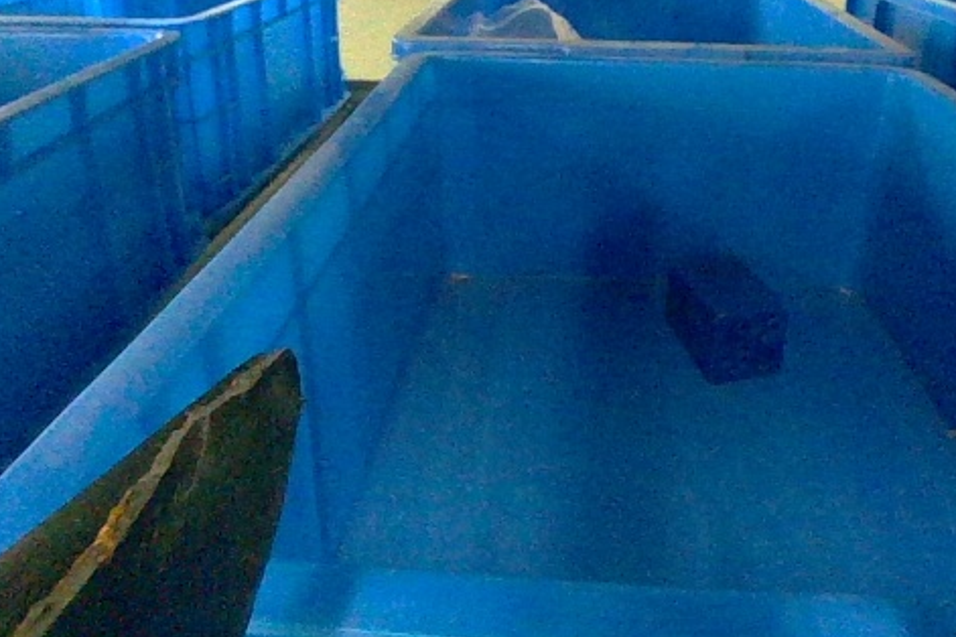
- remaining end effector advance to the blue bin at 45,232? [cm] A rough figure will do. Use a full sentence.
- The gripper's remaining advance to be level with the blue bin at 45,232 is 27 centimeters.
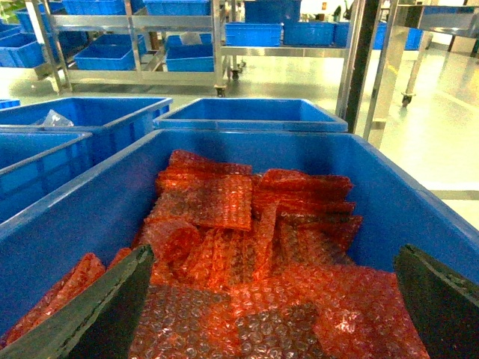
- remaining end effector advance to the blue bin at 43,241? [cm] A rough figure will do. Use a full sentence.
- The gripper's remaining advance to be level with the blue bin at 43,241 is 10 centimeters.
